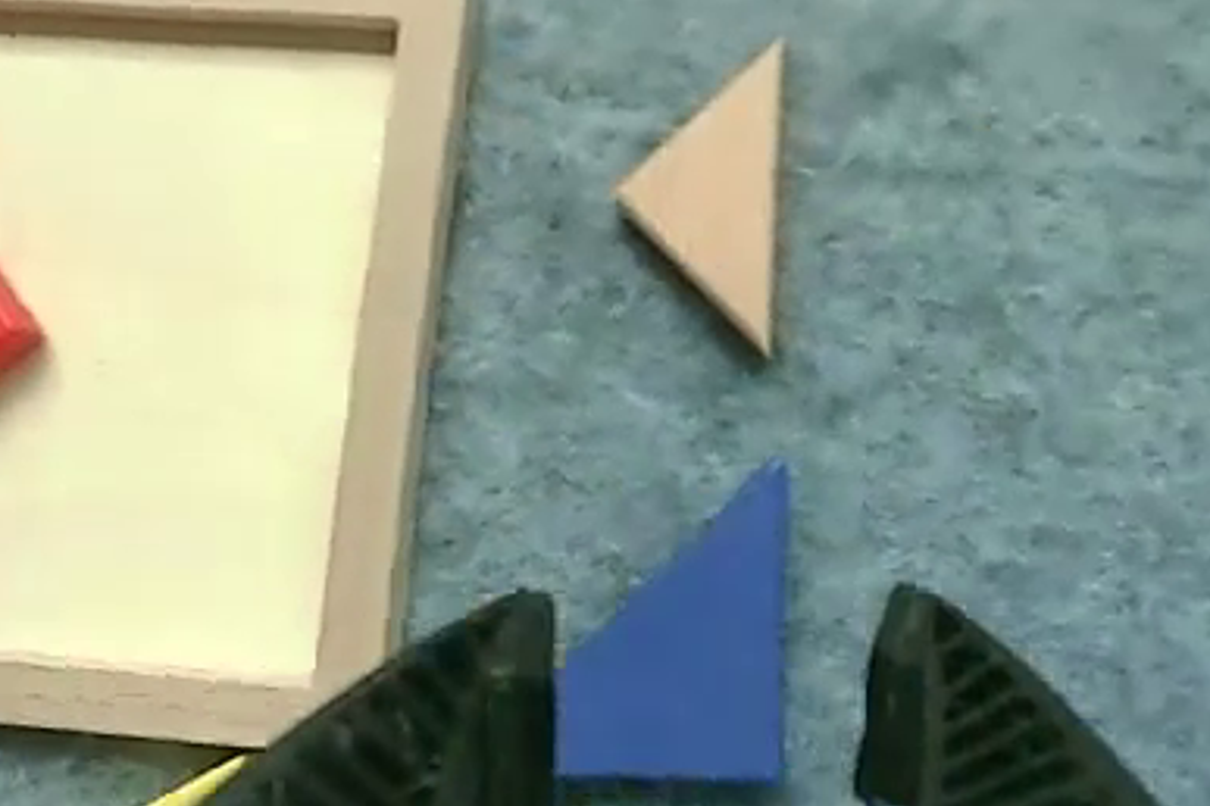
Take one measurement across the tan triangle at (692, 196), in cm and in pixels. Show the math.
Real span ≈ 2.3 cm
Opposite edges: (617, 194), (776, 199)
Span in pixels = √((776 - 617)² + (199 - 194)²) = 159 px
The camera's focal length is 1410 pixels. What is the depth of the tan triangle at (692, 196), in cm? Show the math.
Depth = focal length × real span / span in pixels = 1410 × 2.3 / 159 = 20.4 cm
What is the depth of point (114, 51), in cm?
22.4
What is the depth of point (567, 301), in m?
0.21
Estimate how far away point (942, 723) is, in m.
0.11
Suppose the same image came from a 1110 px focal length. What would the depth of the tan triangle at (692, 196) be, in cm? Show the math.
Depth = focal length × real span / span in pixels = 1110 × 2.3 / 159 = 16.1 cm
